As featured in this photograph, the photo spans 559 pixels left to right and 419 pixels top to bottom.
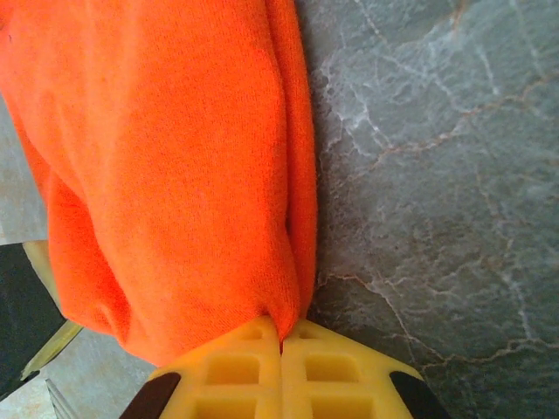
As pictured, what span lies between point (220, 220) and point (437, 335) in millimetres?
55

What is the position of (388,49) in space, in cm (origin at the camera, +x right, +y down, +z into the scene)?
(2.0, -2.9, 6.3)

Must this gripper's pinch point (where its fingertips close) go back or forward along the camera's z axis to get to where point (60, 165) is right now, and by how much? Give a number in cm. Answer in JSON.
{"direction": "forward", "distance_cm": 4.4}

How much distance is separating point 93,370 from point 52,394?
0.352m

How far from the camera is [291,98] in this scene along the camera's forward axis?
7.6 centimetres

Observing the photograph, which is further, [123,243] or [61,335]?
[61,335]

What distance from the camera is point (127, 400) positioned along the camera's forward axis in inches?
9.71

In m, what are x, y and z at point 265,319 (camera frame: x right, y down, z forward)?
(-0.005, 0.029, 0.087)

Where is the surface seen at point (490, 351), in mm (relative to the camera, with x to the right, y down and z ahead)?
(39, 27, 63)

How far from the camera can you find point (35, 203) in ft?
0.987

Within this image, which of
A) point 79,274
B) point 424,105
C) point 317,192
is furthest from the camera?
point 79,274

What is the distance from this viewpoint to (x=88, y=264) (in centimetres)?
13.2

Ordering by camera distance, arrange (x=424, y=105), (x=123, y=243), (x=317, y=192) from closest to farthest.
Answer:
(x=424, y=105) < (x=317, y=192) < (x=123, y=243)

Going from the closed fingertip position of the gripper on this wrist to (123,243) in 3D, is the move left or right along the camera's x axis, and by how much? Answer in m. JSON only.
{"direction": "left", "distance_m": 0.049}

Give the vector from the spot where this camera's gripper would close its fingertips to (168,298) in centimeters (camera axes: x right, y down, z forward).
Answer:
(-3.4, -0.9, 0.5)

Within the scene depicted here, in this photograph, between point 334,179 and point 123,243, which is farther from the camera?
point 123,243

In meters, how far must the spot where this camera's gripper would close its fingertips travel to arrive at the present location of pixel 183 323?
0.030

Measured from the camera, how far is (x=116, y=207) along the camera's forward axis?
101 mm

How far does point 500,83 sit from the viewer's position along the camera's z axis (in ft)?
0.173

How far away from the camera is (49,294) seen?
0.460 ft

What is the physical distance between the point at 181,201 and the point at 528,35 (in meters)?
0.078

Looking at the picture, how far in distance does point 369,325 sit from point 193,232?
50 mm

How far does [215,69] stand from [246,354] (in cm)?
6.3

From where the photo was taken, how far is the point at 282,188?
7.9cm

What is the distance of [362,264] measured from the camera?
7.9cm

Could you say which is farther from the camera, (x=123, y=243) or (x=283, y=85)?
(x=123, y=243)
